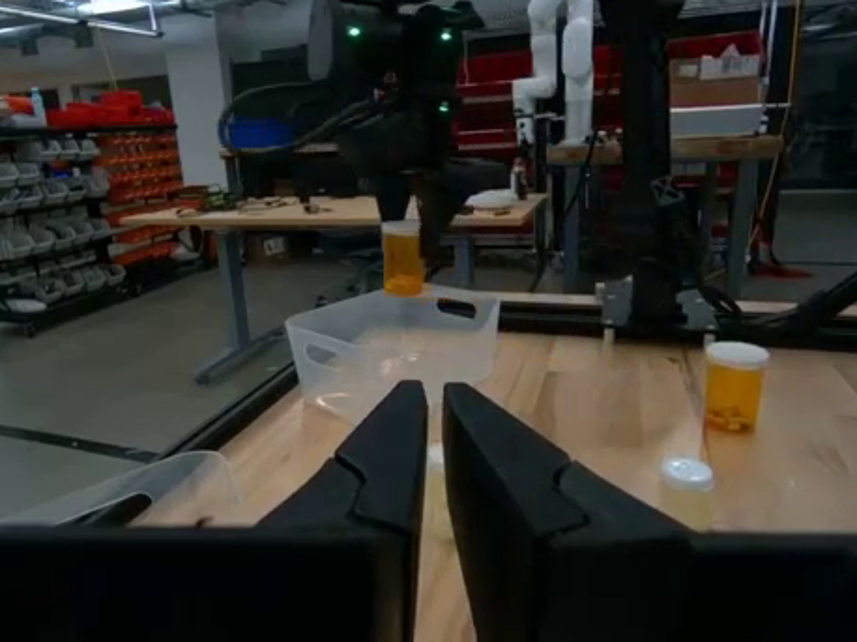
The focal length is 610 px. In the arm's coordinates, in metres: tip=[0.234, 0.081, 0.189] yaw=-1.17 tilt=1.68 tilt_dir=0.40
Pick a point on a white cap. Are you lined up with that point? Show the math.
White cap: at (685, 472)
Going straight down, the gripper lands: below the picture
Offset right in the picture ≈ 0.152 m
Offset up in the picture ≈ 0.209 m
Picture right, in the arm's axes = (cos(yaw), sin(yaw)) = (cos(-1.17), sin(-1.17)) = (0.390, -0.921)
Picture up, in the arm's axes = (-sin(yaw), cos(yaw)) = (0.921, 0.390)
Move = offset right × picture right + offset up × picture up = 0.152 × (0.390, -0.921) + 0.209 × (0.921, 0.390) = (0.252, -0.058) m
New position = tip + move = (0.234, 0.081) + (0.252, -0.058) = (0.486, 0.023) m
Length of the move = √(0.252² + (-0.058)²) = 0.259 m
Lined up (within 0.02 m)? 0.259 ≥ 0.02, so no
